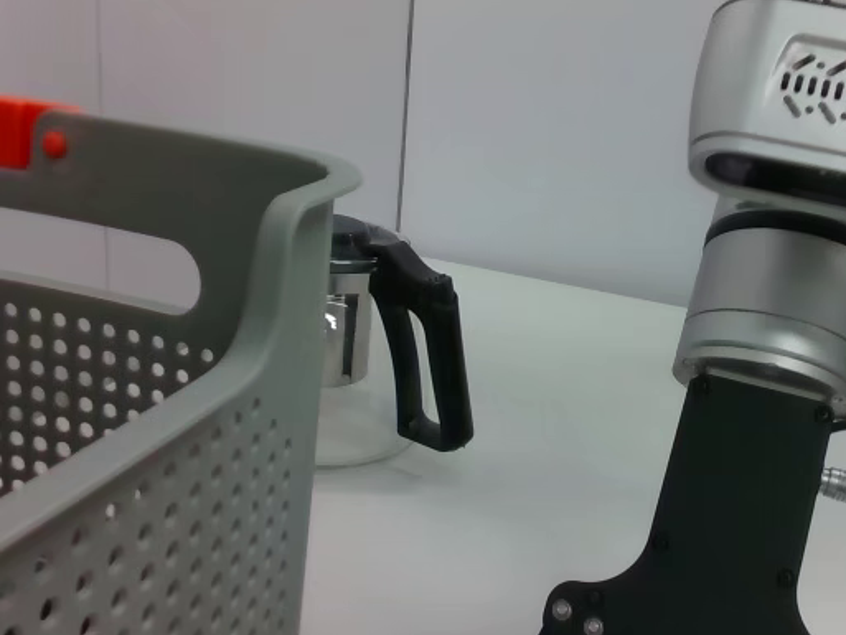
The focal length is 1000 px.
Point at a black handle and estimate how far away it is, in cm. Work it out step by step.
Location: (404, 286)
Edges: (399, 241), (448, 451)
Apparent size = √((448 - 399)² + (451 - 241)²) = 216 px
True size ≈ 10.9 cm
Distance = focal length × true size / apparent size = 1000 × 10.9 / 216 = 50.5 cm
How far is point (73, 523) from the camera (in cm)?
18.9
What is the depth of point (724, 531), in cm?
26.5
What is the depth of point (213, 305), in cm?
33.6
